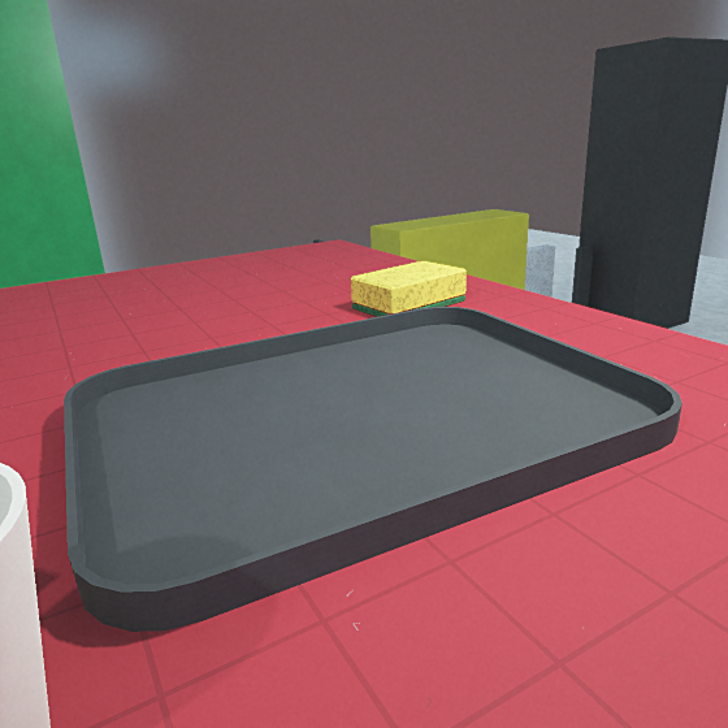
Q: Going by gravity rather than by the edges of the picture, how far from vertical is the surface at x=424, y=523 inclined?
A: About 0 degrees.
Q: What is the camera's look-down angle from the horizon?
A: About 22 degrees.
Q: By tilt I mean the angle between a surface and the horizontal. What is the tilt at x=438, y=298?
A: About 88 degrees.
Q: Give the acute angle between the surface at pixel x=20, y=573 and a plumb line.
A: About 9 degrees.
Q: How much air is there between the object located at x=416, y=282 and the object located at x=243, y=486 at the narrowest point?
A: About 2.9 centimeters.
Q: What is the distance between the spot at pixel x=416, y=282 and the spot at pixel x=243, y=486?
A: About 29.9 centimeters.
